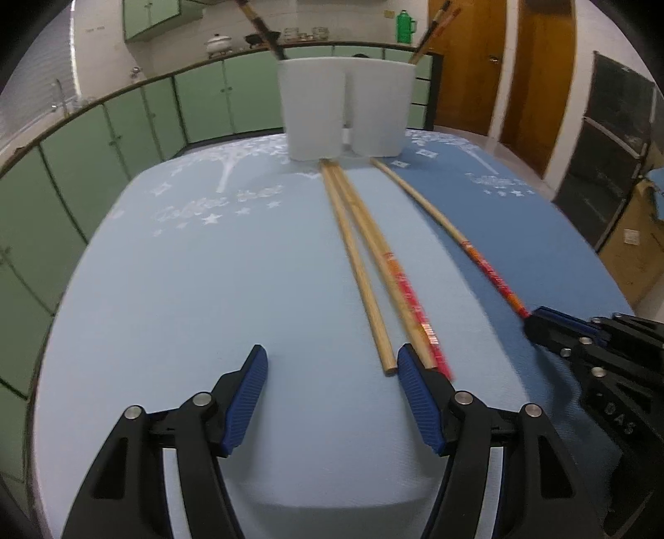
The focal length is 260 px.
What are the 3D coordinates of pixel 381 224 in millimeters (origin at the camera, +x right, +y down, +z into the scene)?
(38, -44, 191)

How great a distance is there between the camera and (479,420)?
61 mm

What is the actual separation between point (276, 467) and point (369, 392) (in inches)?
2.24

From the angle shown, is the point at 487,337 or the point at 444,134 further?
the point at 444,134

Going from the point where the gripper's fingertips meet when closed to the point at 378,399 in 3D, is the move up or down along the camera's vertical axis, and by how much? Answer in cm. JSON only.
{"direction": "down", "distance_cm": 2.1}

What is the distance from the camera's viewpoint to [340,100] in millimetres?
219

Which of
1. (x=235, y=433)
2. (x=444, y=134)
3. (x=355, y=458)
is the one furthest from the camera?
(x=444, y=134)

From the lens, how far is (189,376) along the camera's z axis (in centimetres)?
11.5

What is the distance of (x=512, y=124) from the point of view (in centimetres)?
182.8

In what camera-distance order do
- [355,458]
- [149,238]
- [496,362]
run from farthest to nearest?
[149,238] → [496,362] → [355,458]

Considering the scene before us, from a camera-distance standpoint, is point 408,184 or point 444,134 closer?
point 408,184

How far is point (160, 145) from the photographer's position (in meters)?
1.392

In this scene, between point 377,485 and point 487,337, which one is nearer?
point 377,485

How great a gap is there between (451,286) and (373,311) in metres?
0.058

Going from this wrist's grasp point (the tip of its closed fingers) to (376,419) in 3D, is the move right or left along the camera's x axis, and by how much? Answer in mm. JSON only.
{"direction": "right", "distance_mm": 21}

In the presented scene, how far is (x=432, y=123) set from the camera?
169.3 cm

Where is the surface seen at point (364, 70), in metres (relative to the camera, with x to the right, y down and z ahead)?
(0.033, -0.214, 0.190)

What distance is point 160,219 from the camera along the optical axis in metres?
0.207

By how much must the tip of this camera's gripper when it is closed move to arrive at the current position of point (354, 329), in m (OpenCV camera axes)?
(0.012, -0.009, 0.004)

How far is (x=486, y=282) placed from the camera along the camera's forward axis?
15.4 centimetres

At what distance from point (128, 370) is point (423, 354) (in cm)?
17.3

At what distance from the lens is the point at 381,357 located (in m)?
0.122

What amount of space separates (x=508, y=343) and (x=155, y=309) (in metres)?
0.227

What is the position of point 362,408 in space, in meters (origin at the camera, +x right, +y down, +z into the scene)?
(0.014, 0.059, 0.108)

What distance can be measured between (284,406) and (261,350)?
2.9 cm

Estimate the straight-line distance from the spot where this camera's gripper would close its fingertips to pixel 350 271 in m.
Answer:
0.053

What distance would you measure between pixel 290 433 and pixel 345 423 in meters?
0.026
